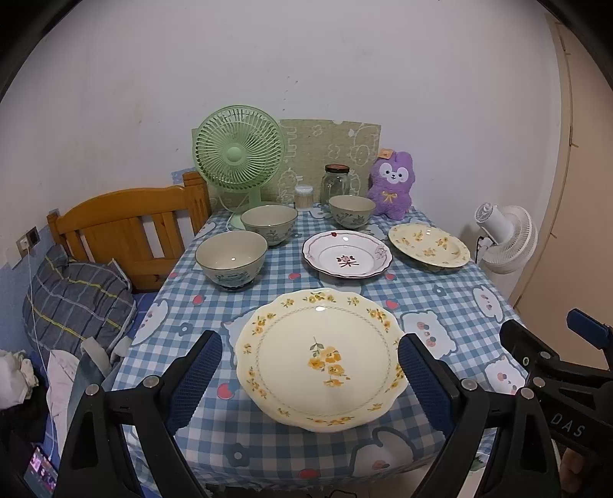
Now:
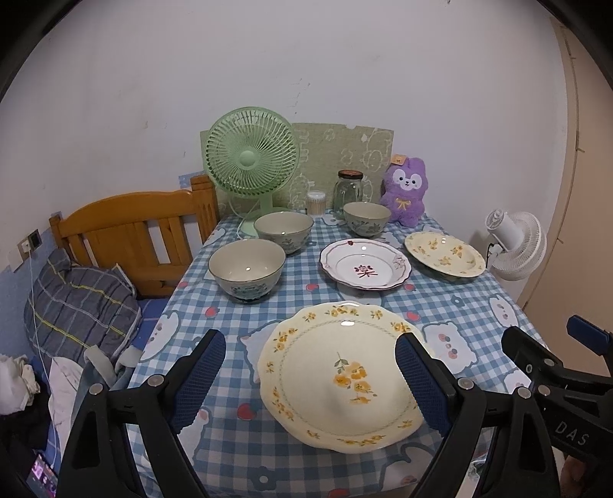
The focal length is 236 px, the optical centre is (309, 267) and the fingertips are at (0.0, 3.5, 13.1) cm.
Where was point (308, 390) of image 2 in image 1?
[283, 371]
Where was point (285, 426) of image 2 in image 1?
[258, 404]
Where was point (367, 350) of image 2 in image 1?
[342, 335]
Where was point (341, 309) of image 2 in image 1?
[319, 296]
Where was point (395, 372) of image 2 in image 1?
[367, 357]
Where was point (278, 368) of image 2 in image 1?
[255, 350]
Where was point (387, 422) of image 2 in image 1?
[358, 404]
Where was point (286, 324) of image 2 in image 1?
[264, 309]
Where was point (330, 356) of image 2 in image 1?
[306, 340]
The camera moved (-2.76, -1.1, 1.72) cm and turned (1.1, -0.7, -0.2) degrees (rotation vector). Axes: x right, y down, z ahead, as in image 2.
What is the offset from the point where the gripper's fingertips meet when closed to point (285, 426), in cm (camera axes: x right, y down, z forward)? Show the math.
Same point in image 1: (258, 404)
Lens distortion: too large to triangulate
Depth: about 18.7 cm
Right of the camera: about -2.3 cm
Down from the camera: about 15.1 cm
From the fingertips = (right, down, depth) - fingertips = (-2.3, 15.1, 18.7) - (0.0, 3.5, 13.1) = (-2.3, 11.6, 5.6) cm
Between the fingers? no
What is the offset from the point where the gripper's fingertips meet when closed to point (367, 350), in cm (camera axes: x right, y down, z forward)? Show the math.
Same point in image 1: (342, 335)
Lens distortion: too large to triangulate
Depth: about 29.7 cm
Right of the camera: about 7.8 cm
Down from the camera: about 11.2 cm
From the fingertips = (right, down, depth) - fingertips = (7.8, 11.2, 29.7) - (0.0, 3.5, 13.1) = (7.8, 7.7, 16.6) cm
Between the fingers? no
